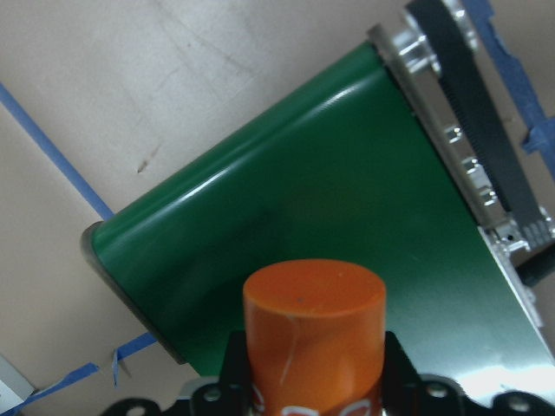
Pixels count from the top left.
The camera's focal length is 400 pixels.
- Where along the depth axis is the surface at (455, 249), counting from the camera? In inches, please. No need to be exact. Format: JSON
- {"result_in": 6}
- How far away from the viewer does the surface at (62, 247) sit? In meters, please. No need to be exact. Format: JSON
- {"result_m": 0.29}
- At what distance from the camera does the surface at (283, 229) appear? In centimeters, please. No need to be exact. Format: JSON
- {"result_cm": 16}
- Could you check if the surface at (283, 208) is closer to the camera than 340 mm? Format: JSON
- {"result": true}
